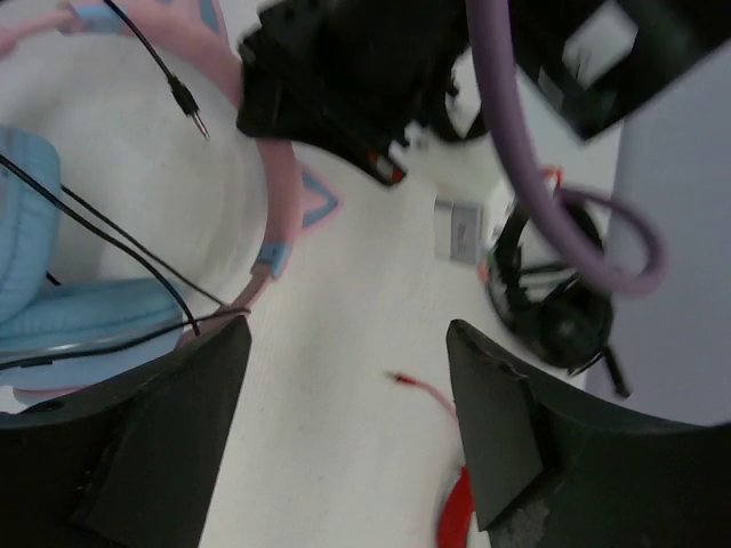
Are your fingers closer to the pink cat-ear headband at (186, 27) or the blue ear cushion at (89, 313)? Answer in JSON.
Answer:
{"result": "blue ear cushion"}
